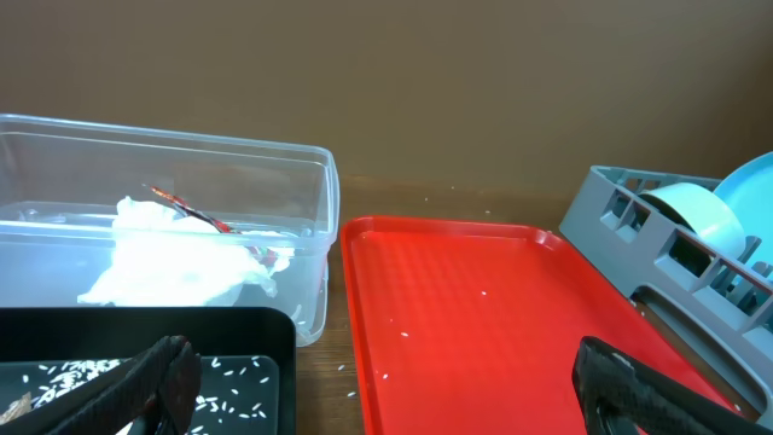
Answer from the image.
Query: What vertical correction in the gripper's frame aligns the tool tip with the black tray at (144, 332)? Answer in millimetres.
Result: Down: 118 mm
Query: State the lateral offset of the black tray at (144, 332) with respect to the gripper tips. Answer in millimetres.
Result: Left: 168 mm
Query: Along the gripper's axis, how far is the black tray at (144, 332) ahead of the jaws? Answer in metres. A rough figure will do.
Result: 0.14 m
